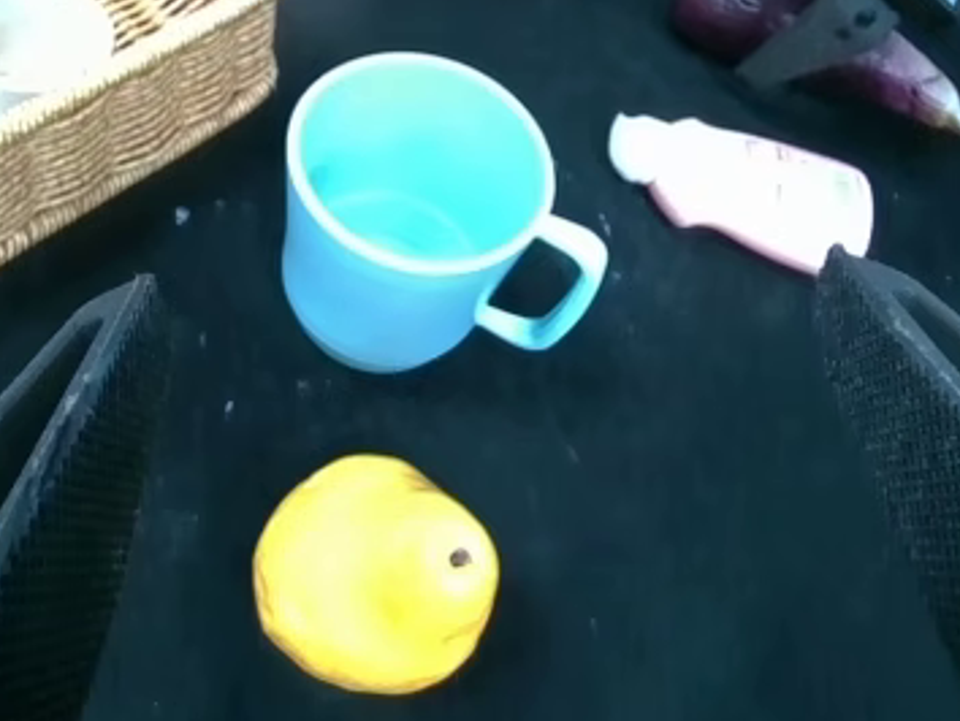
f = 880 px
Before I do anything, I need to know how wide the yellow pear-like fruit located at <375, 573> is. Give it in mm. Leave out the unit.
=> 70
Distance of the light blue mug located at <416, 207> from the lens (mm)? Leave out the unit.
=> 333
